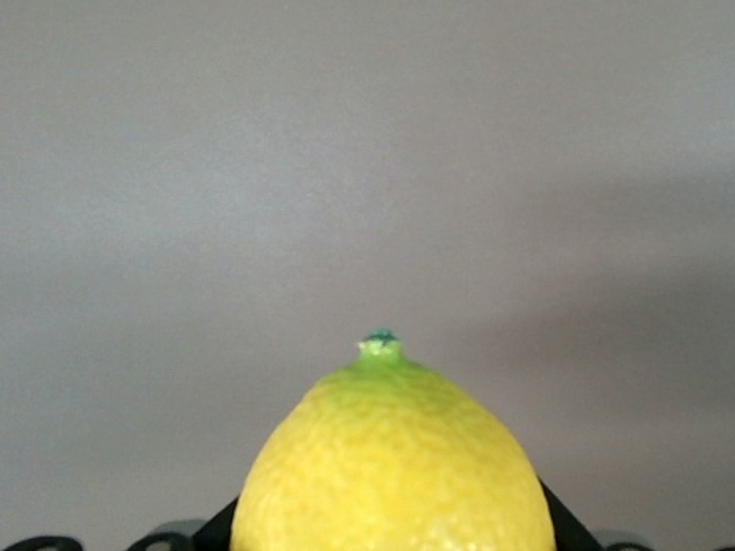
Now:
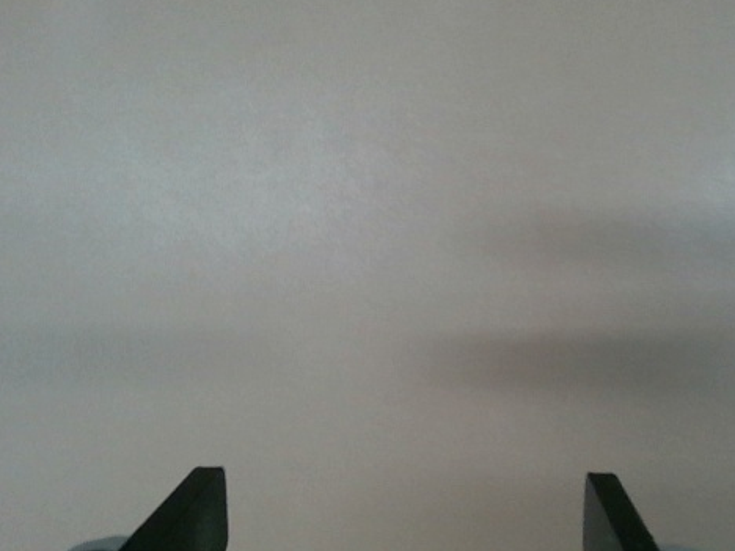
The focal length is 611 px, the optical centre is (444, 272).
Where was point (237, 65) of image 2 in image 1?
[119, 28]
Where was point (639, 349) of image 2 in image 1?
[612, 285]
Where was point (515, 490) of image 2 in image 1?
hidden
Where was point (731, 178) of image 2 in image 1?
[692, 71]
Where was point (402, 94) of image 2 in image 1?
[302, 33]
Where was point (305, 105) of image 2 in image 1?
[199, 62]
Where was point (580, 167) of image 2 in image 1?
[514, 85]
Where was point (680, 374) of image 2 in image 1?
[664, 307]
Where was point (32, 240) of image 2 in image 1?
out of view
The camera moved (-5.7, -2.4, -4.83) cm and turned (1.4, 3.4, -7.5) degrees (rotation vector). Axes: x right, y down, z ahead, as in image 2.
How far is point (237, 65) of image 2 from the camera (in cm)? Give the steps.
Same point in image 1: (119, 28)
Lens distortion: small
Corrected for the turn = (119, 28) rotated by (-1.4, -3.4, 7.5) degrees = (110, -6)
Disparity in x = 110 - 237 = -127 px
Pixels from centre = 110 - 444 = -334 px
Depth = (focal length * move right - pixels from centre * move ahead) / disparity = (611 * (-5.7) - (-334) * (-4.83)) / (-127) = (-3482.7 - 1613.22) / (-127) = -5095.92 / (-127) = 40.1 cm
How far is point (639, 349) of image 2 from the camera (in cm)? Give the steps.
Same point in image 1: (612, 285)
Lens distortion: small
Corrected for the turn = (612, 285) rotated by (-1.4, -3.4, 7.5) degrees = (570, 319)
Disparity in x = 570 - 639 = -69 px
Pixels from centre = 570 - 444 = 126 px
Depth = (focal length * move right - pixels from centre * move ahead) / disparity = (611 * (-5.7) - 126 * (-4.83)) / (-69) = (-3482.7 - (-608.58)) / (-69) = -2874.12 / (-69) = 41.7 cm
